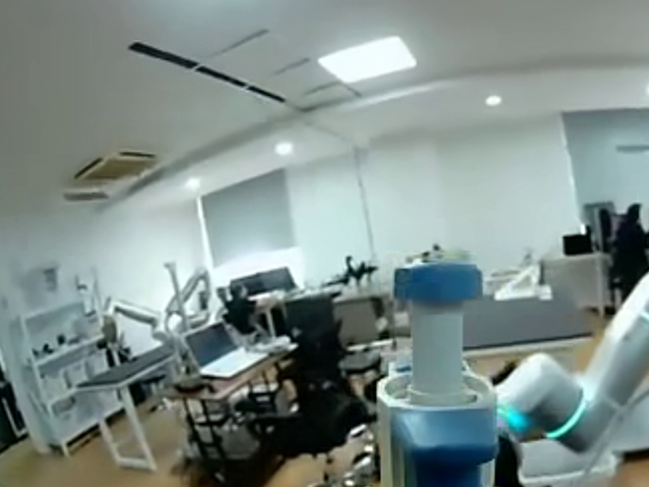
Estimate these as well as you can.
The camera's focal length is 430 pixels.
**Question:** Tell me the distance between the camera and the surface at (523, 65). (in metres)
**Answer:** 3.22 m

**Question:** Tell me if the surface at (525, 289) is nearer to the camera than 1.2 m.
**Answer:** no

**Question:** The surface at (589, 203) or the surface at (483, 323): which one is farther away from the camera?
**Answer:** the surface at (589, 203)

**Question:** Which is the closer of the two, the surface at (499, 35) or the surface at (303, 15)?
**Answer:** the surface at (303, 15)

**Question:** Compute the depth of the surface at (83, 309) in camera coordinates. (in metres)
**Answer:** 4.43 m

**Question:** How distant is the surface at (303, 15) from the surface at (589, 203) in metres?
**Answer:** 4.03 m

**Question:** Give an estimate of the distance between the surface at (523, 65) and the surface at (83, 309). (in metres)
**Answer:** 5.17 m

